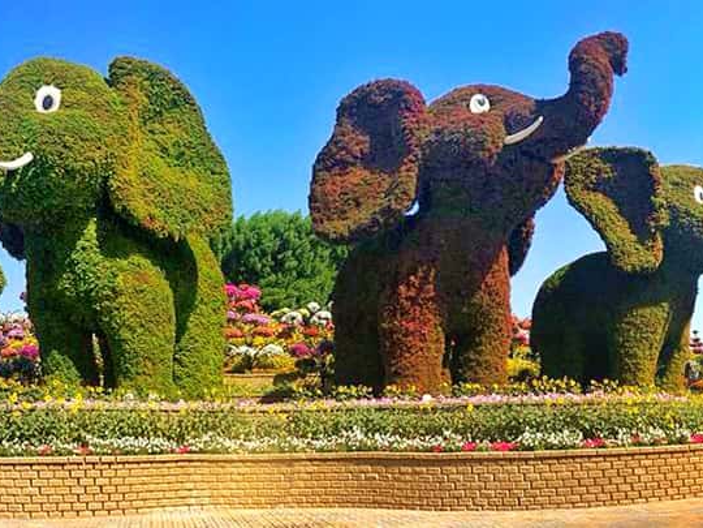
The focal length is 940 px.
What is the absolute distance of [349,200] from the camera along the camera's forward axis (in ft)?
46.2

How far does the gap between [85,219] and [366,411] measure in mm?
4590

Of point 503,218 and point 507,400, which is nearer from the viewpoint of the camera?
point 507,400

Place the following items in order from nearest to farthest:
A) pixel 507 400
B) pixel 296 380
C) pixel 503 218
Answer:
1. pixel 507 400
2. pixel 503 218
3. pixel 296 380

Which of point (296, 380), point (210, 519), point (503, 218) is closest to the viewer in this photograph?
point (210, 519)

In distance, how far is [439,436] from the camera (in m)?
11.0

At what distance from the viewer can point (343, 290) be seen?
582 inches

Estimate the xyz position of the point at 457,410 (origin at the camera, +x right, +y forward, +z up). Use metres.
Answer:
(1.29, 11.43, -1.77)

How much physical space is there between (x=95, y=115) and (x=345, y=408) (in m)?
5.10

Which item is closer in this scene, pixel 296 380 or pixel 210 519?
pixel 210 519

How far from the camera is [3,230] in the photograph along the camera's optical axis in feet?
46.1

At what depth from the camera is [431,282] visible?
13615 millimetres

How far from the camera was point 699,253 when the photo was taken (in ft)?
53.5

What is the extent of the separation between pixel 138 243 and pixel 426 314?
4.17 metres

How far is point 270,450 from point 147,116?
213 inches

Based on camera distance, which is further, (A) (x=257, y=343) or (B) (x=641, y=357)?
(A) (x=257, y=343)

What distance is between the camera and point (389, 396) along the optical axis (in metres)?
12.8

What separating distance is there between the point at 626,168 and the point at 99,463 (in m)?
10.2

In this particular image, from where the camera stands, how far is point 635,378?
612 inches

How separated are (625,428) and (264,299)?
2773 centimetres

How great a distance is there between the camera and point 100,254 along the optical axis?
12596 millimetres

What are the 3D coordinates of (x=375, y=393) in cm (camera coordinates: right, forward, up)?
(37, 1429, -196)

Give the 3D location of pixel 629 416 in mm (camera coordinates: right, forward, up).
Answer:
(3294, 11111, -1805)
